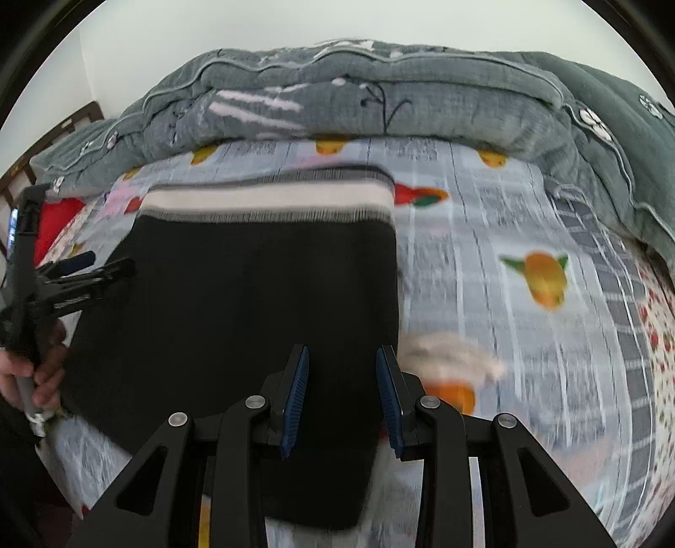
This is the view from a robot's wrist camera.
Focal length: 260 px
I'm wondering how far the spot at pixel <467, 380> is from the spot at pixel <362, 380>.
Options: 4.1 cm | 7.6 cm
7.6 cm
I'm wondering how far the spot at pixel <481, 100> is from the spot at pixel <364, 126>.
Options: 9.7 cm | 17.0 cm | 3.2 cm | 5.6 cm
17.0 cm
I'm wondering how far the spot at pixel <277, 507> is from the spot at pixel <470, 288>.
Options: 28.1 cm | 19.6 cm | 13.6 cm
19.6 cm
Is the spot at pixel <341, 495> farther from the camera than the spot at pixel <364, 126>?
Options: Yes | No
No
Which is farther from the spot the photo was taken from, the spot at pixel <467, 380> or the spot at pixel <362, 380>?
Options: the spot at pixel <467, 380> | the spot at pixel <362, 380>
the spot at pixel <467, 380>
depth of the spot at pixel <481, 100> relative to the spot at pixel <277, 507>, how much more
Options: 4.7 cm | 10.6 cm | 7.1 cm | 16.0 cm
16.0 cm
